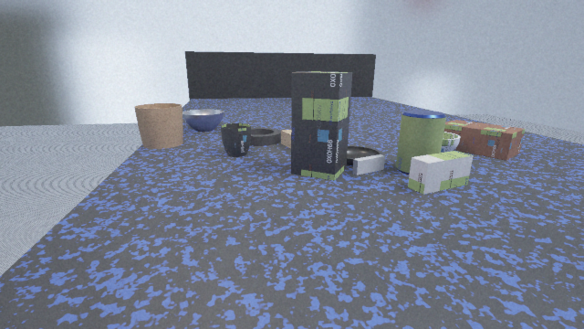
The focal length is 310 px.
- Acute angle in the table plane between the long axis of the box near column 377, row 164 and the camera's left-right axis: 29 deg
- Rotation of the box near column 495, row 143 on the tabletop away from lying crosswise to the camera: 50 deg
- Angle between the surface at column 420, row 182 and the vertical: 1 deg
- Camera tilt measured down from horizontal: 18 deg
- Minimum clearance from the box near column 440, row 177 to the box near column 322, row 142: 117 millimetres
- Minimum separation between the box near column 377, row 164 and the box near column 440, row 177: 83 millimetres
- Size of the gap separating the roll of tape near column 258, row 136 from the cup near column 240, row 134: 51 millimetres
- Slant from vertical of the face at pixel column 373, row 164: 0 deg
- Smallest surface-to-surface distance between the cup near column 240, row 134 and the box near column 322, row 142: 129 millimetres
